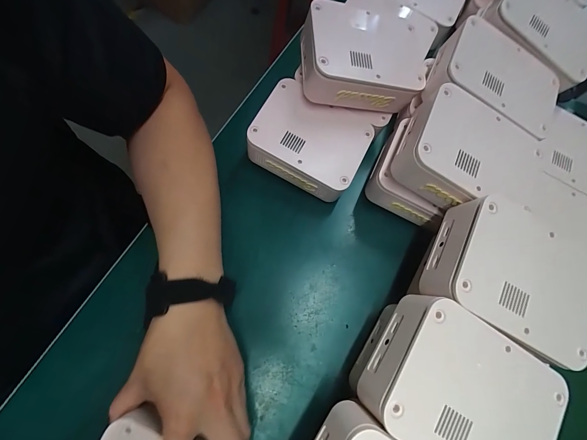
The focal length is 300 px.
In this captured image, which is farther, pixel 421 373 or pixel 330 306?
pixel 330 306

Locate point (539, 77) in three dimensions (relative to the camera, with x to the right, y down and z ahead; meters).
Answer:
(0.261, -0.152, 0.318)

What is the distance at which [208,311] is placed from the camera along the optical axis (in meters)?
0.26

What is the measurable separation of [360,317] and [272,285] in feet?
0.34

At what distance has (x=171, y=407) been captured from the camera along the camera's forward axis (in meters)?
0.22

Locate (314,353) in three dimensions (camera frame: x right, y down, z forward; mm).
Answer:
(22, 139, 314)

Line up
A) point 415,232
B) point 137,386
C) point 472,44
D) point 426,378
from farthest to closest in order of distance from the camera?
point 415,232 > point 472,44 > point 137,386 > point 426,378

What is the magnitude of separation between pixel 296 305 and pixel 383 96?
0.25 meters

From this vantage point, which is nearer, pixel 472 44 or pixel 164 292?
pixel 164 292

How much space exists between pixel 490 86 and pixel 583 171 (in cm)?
15.7

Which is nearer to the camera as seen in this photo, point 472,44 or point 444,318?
point 444,318

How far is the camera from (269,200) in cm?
38.1

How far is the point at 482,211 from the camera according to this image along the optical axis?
0.23 metres

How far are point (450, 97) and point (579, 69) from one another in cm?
18.1

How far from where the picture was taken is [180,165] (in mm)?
291

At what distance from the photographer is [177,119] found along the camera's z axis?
30.2cm

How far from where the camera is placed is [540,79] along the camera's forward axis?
1.041 ft

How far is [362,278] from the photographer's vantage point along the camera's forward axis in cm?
34.1

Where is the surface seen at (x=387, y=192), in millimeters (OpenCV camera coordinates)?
(100, -29, 319)

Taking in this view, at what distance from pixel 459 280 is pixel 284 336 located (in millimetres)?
184

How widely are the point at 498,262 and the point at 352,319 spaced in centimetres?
15.3

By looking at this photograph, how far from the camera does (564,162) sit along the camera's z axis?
323mm

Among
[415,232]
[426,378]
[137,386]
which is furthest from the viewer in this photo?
[415,232]
